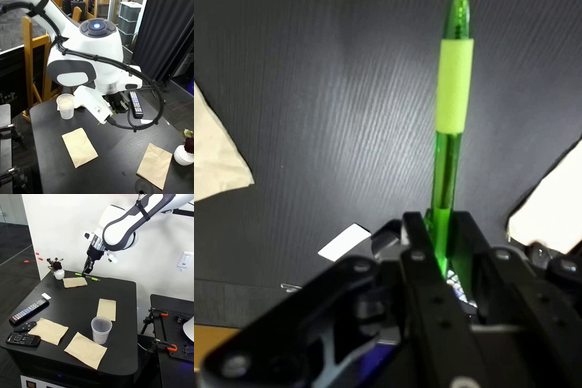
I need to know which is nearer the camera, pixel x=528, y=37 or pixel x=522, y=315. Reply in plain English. Pixel x=522, y=315 is in front.
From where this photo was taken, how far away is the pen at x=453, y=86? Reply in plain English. Looks like 14.1cm.
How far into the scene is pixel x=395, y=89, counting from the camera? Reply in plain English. The depth is 34.4cm.
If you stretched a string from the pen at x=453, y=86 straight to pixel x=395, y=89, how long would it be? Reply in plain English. Somewhere around 21.0cm.
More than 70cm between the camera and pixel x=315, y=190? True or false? false
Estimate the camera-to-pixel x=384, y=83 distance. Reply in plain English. It's roughly 33.9cm from the lens.
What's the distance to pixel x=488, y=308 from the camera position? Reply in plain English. Roughly 12.3cm from the viewpoint.
